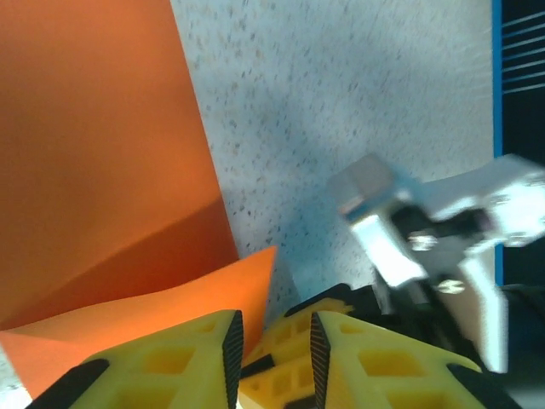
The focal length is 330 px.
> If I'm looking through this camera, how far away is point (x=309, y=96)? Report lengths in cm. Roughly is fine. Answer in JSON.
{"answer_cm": 21}
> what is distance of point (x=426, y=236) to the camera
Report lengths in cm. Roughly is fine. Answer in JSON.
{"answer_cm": 10}
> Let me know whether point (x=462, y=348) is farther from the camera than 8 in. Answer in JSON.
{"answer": false}
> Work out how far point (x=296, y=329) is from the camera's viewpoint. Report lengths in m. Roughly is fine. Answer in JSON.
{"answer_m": 0.16}
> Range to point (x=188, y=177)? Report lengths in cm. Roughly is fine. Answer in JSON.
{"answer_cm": 15}
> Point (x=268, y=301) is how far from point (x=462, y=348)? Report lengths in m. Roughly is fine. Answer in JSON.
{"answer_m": 0.10}
